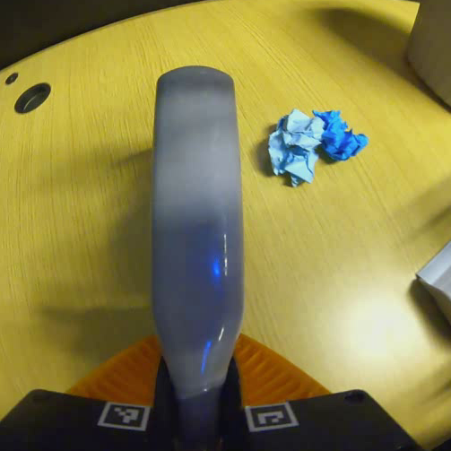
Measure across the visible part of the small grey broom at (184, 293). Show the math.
True size ~ 3.4 cm
Opposite edges: (151, 293), (243, 293)
Size in pixels = 243 - 151 = 92 px
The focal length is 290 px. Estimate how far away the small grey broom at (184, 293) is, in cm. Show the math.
Distance = focal length * true size / size in pixels = 290 * 3.4 / 92 = 10.7 cm
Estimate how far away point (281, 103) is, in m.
0.24
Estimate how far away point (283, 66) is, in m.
0.26
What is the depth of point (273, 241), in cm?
18.6
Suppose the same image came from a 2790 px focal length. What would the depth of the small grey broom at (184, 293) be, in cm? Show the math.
Distance = focal length * true size / size in pixels = 2790 * 3.4 / 92 = 103.1 cm
